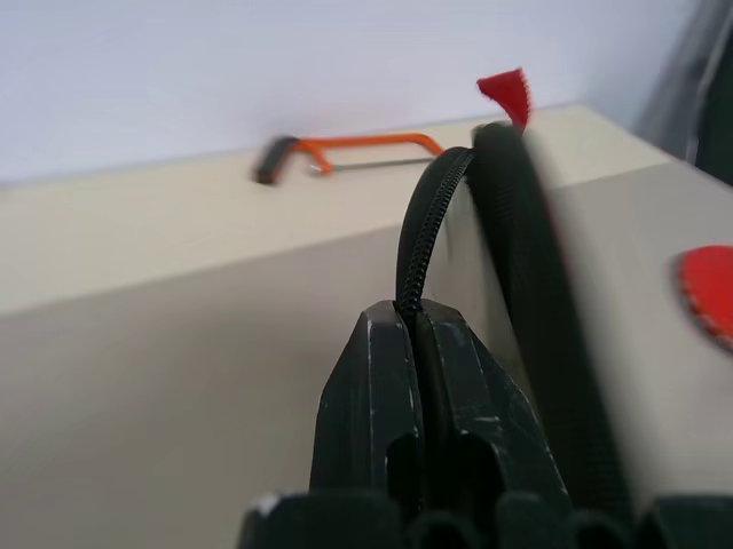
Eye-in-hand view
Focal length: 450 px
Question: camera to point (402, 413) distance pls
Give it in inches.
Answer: roughly 2.4 in

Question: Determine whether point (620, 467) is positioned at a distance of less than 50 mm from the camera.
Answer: nope

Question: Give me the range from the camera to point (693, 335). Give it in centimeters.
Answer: roughly 38.0 cm

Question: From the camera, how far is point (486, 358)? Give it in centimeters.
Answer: roughly 7.1 cm

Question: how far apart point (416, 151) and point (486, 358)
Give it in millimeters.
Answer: roughly 515 mm

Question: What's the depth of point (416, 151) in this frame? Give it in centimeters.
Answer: roughly 55.6 cm

